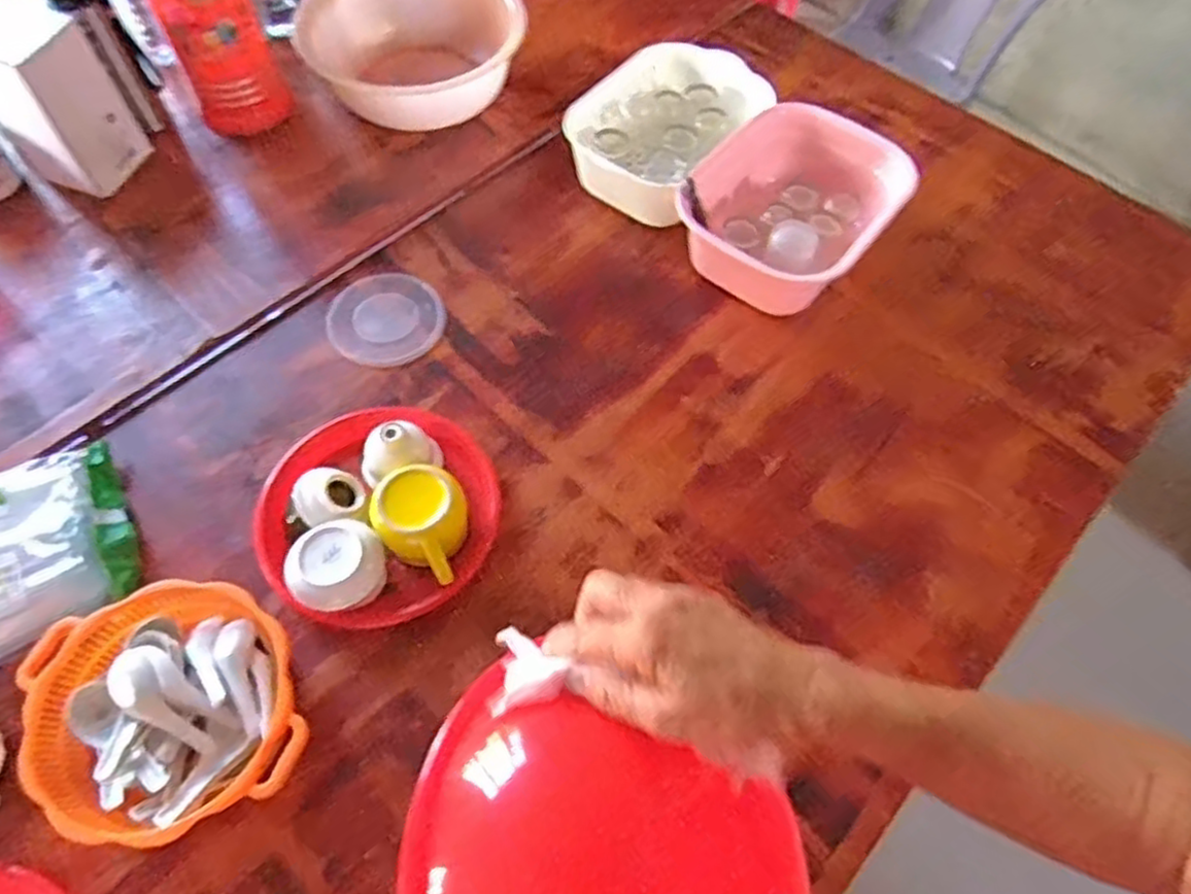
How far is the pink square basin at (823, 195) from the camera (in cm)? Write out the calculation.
Edge pixels: (857, 124), (716, 286)
Physical span ≈ 28.4 cm
Apparent span = sqrt((857 - 716)^2 + (286 - 124)^2) = 215 px
Focal length ≈ 730 px
Distance = focal length * physical span / apparent span = 730 * 28.4 / 215 = 96.4 cm
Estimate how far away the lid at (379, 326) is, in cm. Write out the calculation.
Edge pixels: (325, 320), (446, 320)
Physical span ≈ 15.5 cm
Apparent span = 446 - 325 = 121 px
Distance = focal length * physical span / apparent span = 730 * 15.5 / 121 = 93.5 cm
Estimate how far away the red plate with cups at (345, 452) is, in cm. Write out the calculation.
Edge pixels: (252, 517), (502, 517)
Physical span ≈ 26.4 cm
Apparent span = 502 - 252 = 250 px
Distance = focal length * physical span / apparent span = 730 * 26.4 / 250 = 77.1 cm
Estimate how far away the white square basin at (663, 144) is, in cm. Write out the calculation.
Edge pixels: (723, 49), (599, 200)
Physical span ≈ 28.3 cm
Apparent span = sqrt((723 - 599)^2 + (200 - 49)^2) = 195 px
Distance = focal length * physical span / apparent span = 730 * 28.3 / 195 = 105.9 cm
